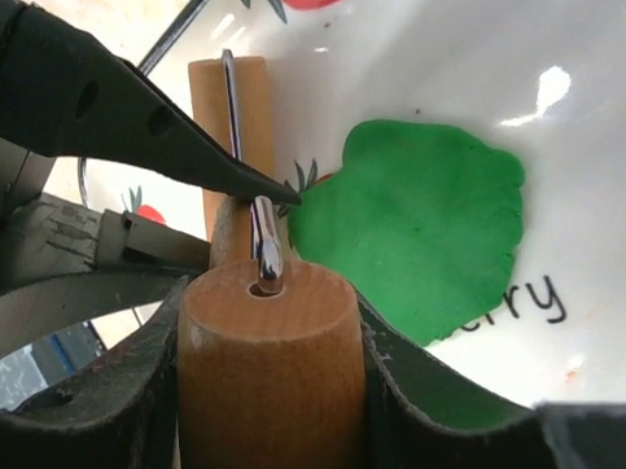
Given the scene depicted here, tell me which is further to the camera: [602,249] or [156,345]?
[602,249]

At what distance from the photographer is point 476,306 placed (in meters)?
0.20

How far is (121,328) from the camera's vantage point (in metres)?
0.39

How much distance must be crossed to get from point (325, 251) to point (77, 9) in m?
0.20

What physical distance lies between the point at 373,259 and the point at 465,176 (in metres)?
0.05

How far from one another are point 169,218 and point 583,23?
0.731 feet

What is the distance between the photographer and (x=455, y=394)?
0.08m

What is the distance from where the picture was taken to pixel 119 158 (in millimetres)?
120

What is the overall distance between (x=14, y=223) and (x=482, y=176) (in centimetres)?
14.3

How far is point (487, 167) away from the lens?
186 mm

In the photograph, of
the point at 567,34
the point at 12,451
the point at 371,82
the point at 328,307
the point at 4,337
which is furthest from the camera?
the point at 371,82

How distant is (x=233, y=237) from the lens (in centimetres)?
17.2

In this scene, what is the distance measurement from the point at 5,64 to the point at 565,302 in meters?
0.17

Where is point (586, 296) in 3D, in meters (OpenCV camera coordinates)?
(0.086, 0.019, 0.180)

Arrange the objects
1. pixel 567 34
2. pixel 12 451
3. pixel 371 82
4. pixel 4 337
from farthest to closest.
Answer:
pixel 371 82 > pixel 567 34 > pixel 4 337 > pixel 12 451

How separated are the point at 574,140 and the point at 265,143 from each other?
0.11 metres

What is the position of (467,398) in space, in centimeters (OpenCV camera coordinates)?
(2.0, 2.2, 7.6)

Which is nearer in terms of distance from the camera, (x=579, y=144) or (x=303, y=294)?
(x=303, y=294)

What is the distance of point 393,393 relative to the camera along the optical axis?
78 millimetres

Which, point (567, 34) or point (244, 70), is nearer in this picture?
point (567, 34)

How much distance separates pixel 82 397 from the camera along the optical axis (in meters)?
0.07

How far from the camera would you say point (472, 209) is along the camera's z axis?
19.4cm

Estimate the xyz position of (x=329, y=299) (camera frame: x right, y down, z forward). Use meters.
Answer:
(0.003, 0.011, 0.093)
